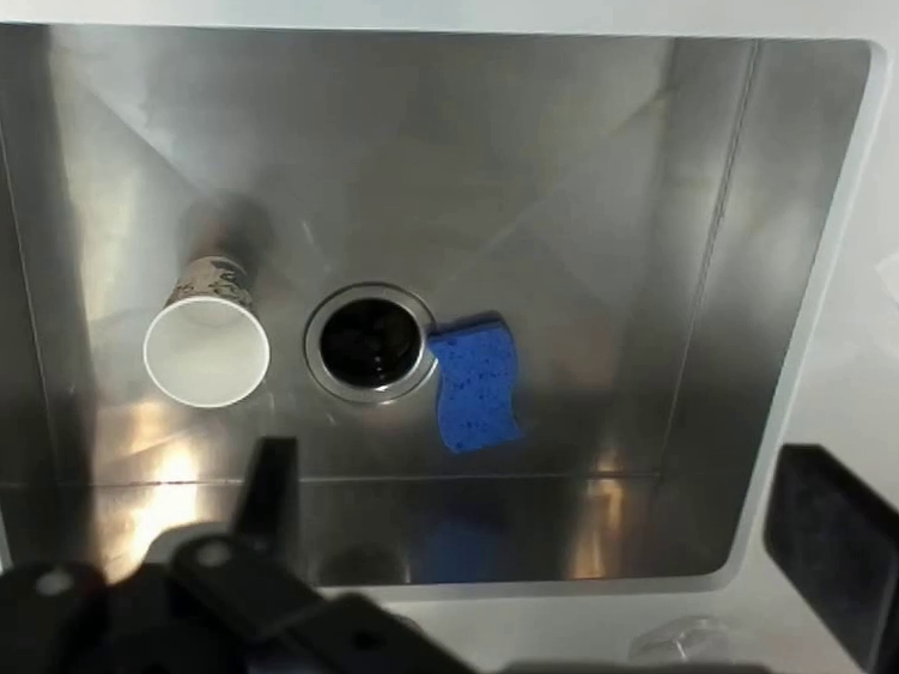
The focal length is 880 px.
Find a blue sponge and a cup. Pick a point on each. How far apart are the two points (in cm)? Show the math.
Blue sponge: at (475, 346), depth ≈ 74.1 cm
Cup: at (204, 340), depth ≈ 62.3 cm
Difference in the image plane ≈ 20.7 cm
Depth difference = 74.1 - 62.3 = 11.8 cm
Total distance = √(difference in the image plane² + depth difference²) = √(20.7² + 11.8²) = 23.8 cm
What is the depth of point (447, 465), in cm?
82.3
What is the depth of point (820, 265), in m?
0.573
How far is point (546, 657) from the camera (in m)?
0.768
